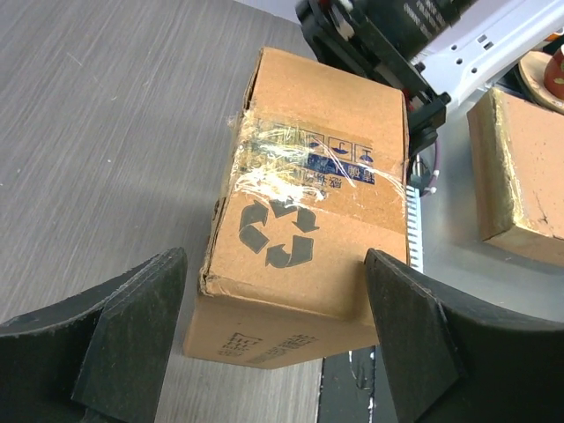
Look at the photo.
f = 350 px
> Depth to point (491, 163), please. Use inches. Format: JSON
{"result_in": 20.9}
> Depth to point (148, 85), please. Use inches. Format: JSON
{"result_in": 18.5}
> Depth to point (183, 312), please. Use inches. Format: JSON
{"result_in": 14.2}
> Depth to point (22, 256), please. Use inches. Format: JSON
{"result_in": 13.4}
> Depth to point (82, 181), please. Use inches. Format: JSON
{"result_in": 15.3}
